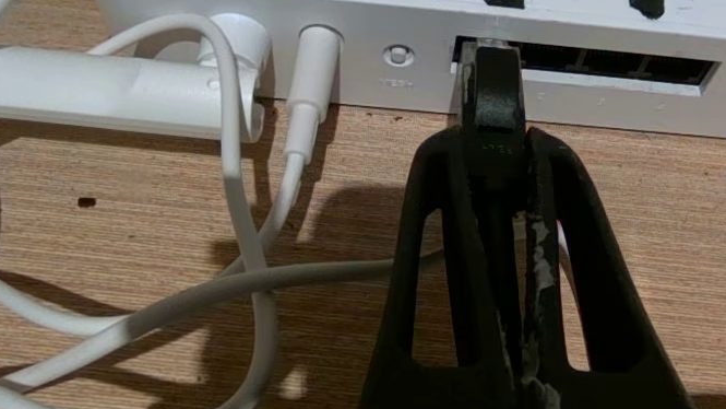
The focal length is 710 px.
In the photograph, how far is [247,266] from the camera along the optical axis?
13.5 cm

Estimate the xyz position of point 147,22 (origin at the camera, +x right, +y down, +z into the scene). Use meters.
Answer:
(-0.042, -0.036, 0.145)

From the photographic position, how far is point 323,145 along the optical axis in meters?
0.160

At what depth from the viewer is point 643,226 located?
15.1 cm

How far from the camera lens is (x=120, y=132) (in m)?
0.160

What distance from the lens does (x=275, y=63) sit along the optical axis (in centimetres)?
15.2

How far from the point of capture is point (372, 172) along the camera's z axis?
0.156 meters

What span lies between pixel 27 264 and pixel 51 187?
0.017 meters

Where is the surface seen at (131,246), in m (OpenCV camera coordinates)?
(-0.046, 0.008, 0.147)

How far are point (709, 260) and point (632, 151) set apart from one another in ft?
0.100

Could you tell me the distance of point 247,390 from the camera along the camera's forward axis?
128 millimetres

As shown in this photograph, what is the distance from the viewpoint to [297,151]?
0.448 ft

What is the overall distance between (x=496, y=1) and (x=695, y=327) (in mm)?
77

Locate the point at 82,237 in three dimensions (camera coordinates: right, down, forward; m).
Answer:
(-0.056, 0.007, 0.148)

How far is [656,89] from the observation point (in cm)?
14.8

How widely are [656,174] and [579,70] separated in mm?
32

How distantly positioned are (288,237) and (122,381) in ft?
0.133

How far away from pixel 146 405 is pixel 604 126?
0.114 metres
